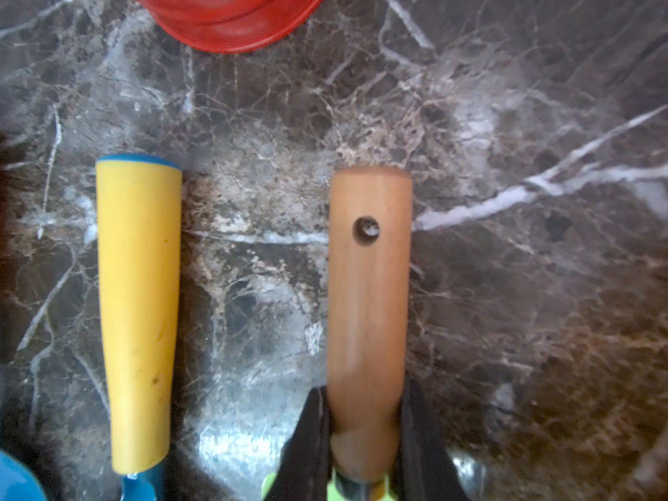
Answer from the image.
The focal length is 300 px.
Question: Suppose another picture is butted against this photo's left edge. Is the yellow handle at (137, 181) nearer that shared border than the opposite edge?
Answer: yes

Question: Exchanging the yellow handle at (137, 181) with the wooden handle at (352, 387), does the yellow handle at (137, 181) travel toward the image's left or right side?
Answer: right

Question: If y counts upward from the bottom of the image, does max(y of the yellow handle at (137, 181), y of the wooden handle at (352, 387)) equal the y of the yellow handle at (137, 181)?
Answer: yes

